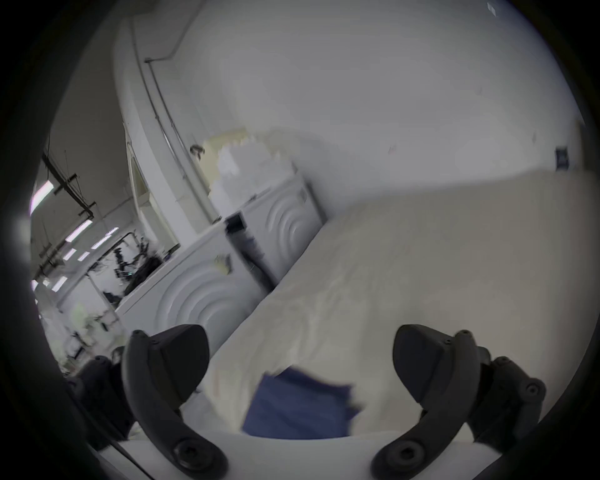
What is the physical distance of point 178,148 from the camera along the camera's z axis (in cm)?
126.2

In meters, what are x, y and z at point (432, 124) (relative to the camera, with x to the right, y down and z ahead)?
(0.693, -0.612, 0.629)

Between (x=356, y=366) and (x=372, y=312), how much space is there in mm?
146

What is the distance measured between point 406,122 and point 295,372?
1.172 metres

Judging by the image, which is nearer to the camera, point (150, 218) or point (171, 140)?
point (171, 140)

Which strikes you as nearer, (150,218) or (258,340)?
(258,340)

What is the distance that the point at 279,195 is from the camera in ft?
3.203

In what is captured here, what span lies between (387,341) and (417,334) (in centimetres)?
33.5

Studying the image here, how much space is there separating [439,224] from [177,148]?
200.6 centimetres

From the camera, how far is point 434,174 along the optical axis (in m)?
0.771

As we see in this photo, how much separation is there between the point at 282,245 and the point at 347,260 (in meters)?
0.408

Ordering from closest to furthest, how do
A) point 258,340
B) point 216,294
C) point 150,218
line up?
point 258,340 < point 216,294 < point 150,218

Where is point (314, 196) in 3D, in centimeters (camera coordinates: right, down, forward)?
(10.3, -34.0, 132.3)

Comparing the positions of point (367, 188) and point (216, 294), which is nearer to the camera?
point (216, 294)

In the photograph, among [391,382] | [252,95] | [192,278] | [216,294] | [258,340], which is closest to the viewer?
[391,382]

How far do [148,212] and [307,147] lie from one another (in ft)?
12.453

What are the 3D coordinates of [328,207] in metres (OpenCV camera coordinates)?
(0.212, -0.253, 1.307)

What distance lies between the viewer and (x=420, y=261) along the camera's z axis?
0.452m

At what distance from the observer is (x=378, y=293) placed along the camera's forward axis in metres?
0.445

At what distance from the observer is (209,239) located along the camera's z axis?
65.5 cm

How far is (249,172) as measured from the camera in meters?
0.900

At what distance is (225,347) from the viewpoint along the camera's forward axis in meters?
0.511

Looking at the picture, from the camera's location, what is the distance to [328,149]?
1054mm
